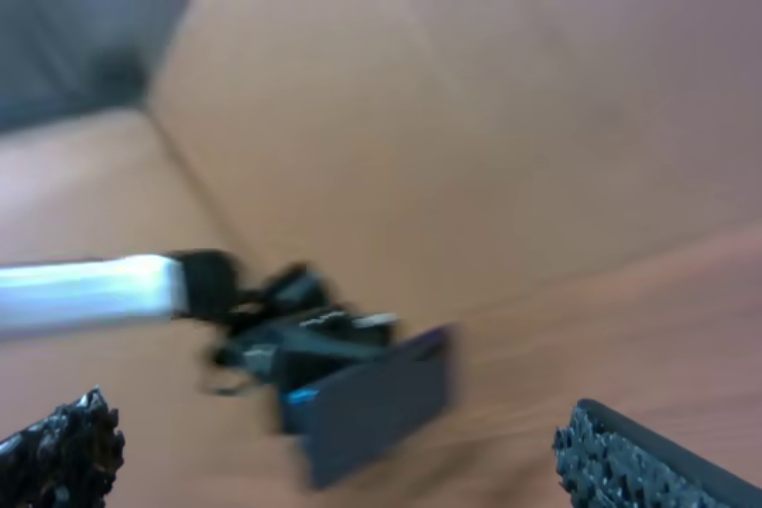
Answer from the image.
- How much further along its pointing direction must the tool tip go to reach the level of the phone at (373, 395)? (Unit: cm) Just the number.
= 18.1
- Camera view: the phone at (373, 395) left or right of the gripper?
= right
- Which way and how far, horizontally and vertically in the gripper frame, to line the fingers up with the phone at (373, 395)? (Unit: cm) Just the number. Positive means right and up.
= 1.7, -15.6
